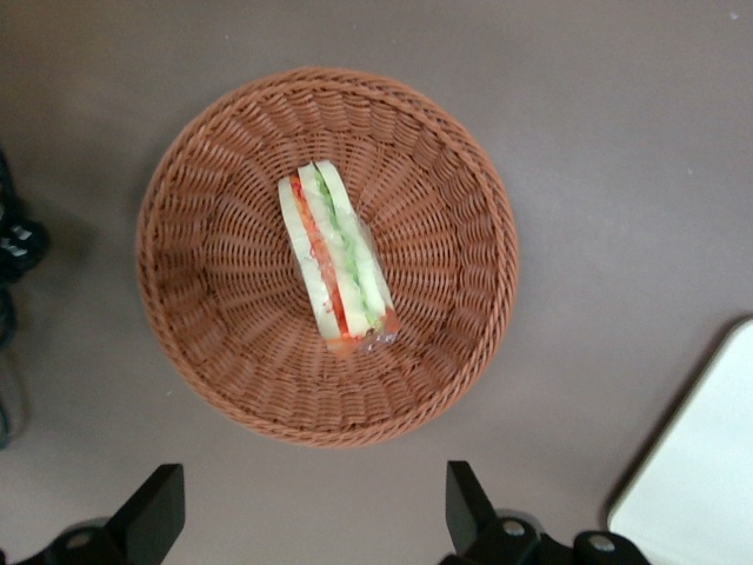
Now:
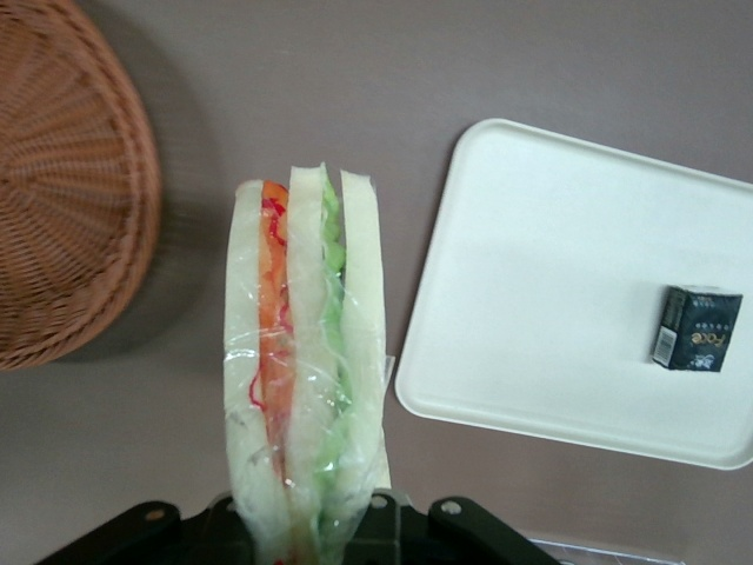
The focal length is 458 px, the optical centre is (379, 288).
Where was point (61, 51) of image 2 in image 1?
[443, 188]
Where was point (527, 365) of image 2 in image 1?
[730, 526]
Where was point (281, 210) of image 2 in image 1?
moved
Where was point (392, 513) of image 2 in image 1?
on the gripper
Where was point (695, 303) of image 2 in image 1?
out of view
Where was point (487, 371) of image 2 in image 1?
[691, 522]
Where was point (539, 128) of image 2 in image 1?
out of view
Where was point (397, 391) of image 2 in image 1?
[608, 522]
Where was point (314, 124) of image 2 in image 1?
[616, 283]
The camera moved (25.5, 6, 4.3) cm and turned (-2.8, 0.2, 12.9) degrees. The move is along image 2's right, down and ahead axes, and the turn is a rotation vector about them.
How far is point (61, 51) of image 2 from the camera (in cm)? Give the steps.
Same point in image 1: (443, 188)
Lens distortion: small
Without the rotation = (443, 188) rotated by (2.8, -0.2, -12.9) degrees = (415, 153)
Shift in x = 415 - 61 = 354 px
Pixels from centre = 415 - 379 = 36 px
Depth = (focal length * move right - pixels from centre * move ahead) / shift = (458 * 25.5 - 36 * 4.3) / 354 = (11679 - 154.8) / 354 = 11524.2 / 354 = 32.6 cm
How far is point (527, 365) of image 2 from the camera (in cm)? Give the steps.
Same point in image 1: (730, 526)
Lens distortion: small
Without the rotation = (730, 526) rotated by (2.8, -0.2, -12.9) degrees = (761, 416)
Shift in x = 761 - 527 = 234 px
Pixels from centre = 761 - 379 = 382 px
Depth = (focal length * move right - pixels from centre * move ahead) / shift = (458 * 25.5 - 382 * 4.3) / 234 = (11679 - 1642.6) / 234 = 10036.4 / 234 = 42.9 cm
